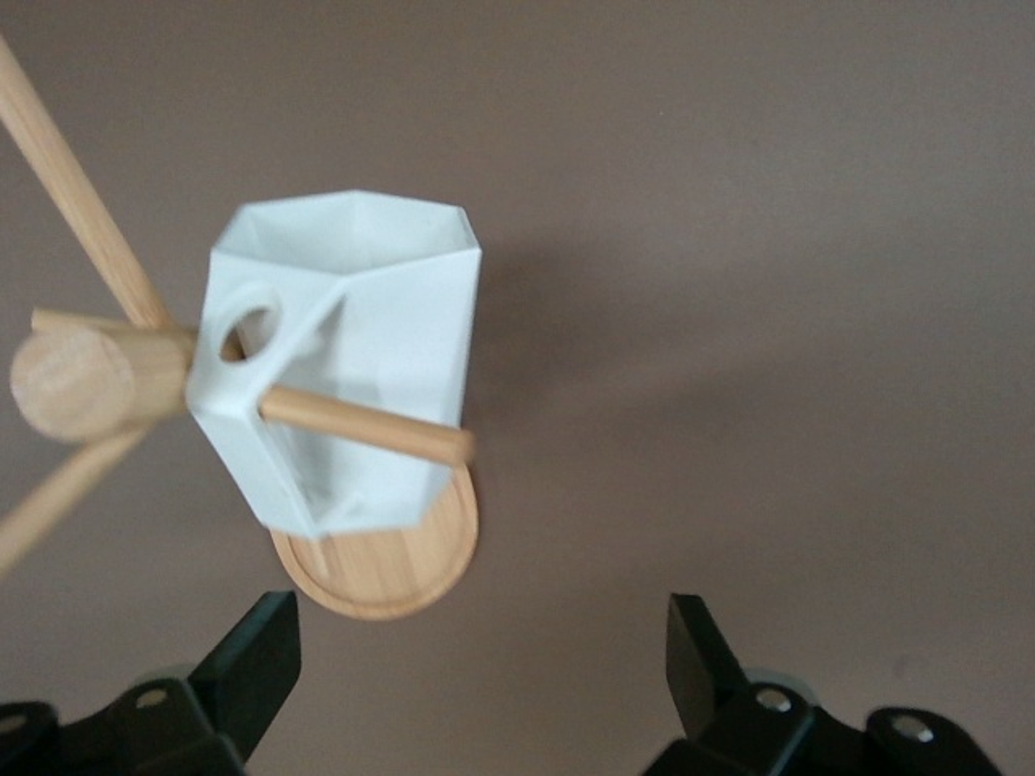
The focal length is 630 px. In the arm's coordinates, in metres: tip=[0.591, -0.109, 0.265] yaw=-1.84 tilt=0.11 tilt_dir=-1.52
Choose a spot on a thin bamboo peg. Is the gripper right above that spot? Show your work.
Thin bamboo peg: at (366, 425)
Going straight down, the gripper lands at: (466, 466)
Offset right in the picture: about -0.028 m
Offset up in the picture: about 0.056 m
Picture right, in the arm's axes = (cos(yaw), sin(yaw)) = (cos(-1.84), sin(-1.84)) = (-0.266, -0.964)
Picture up, in the arm's axes = (-sin(yaw), cos(yaw)) = (0.964, -0.266)
Move = offset right * picture right + offset up * picture up = -0.028 * (-0.266, -0.964) + 0.056 * (0.964, -0.266) = (0.061, 0.012) m
New position = tip + move = (0.591, -0.109) + (0.061, 0.012) = (0.652, -0.097) m
Distance to move = sqrt(0.061^2 + 0.012^2) = 0.062 m
Lined up (within 0.02 m)? 0.062 >= 0.02, so no
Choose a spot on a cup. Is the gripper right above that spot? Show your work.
Cup: at (348, 380)
Going straight down, the gripper lands at: (466, 466)
Offset right in the picture: about -0.036 m
Offset up in the picture: about 0.066 m
Picture right, in the arm's axes = (cos(yaw), sin(yaw)) = (cos(-1.84), sin(-1.84)) = (-0.266, -0.964)
Picture up, in the arm's axes = (-sin(yaw), cos(yaw)) = (0.964, -0.266)
Move = offset right * picture right + offset up * picture up = -0.036 * (-0.266, -0.964) + 0.066 * (0.964, -0.266) = (0.073, 0.017) m
New position = tip + move = (0.591, -0.109) + (0.073, 0.017) = (0.664, -0.092) m
Distance to move = sqrt(0.073^2 + 0.017^2) = 0.075 m
Lined up (within 0.02 m)? 0.075 >= 0.02, so no
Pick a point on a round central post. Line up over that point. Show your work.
Round central post: at (89, 383)
Going straight down, the gripper lands at: (466, 466)
Offset right in the picture: about -0.082 m
Offset up in the picture: about 0.068 m
Picture right, in the arm's axes = (cos(yaw), sin(yaw)) = (cos(-1.84), sin(-1.84)) = (-0.266, -0.964)
Picture up, in the arm's axes = (-sin(yaw), cos(yaw)) = (0.964, -0.266)
Move = offset right * picture right + offset up * picture up = -0.082 * (-0.266, -0.964) + 0.068 * (0.964, -0.266) = (0.087, 0.061) m
New position = tip + move = (0.591, -0.109) + (0.087, 0.061) = (0.678, -0.048) m
Distance to move = sqrt(0.087^2 + 0.061^2) = 0.106 m
Lined up before the move (within 0.02 m)? 0.106 >= 0.02, so no
